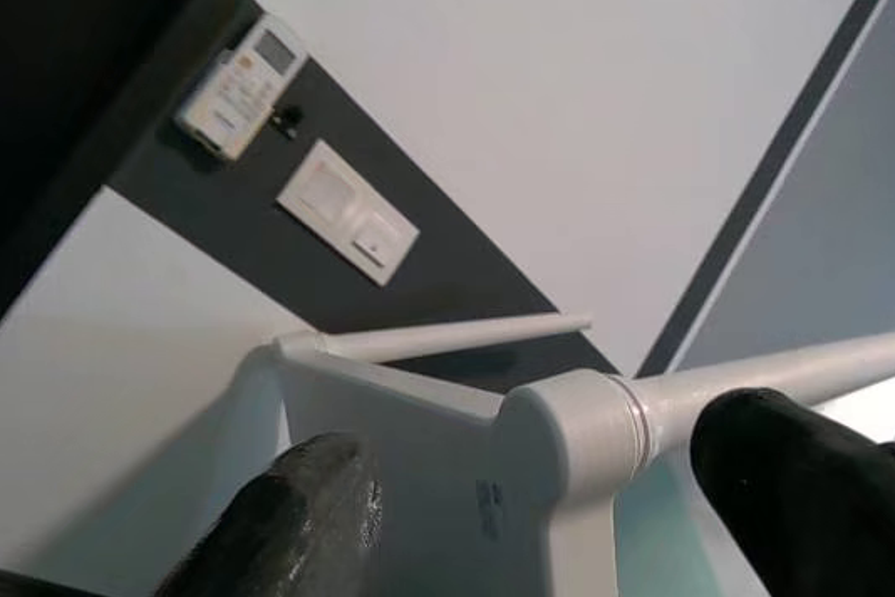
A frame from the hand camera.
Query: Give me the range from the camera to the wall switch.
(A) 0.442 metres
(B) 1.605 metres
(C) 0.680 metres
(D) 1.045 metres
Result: (C) 0.680 metres
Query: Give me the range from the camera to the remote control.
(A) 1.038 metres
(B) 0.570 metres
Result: (B) 0.570 metres
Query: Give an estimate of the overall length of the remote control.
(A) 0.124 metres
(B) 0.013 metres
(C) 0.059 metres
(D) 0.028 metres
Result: (A) 0.124 metres
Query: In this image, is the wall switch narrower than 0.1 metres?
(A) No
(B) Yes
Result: (B) Yes
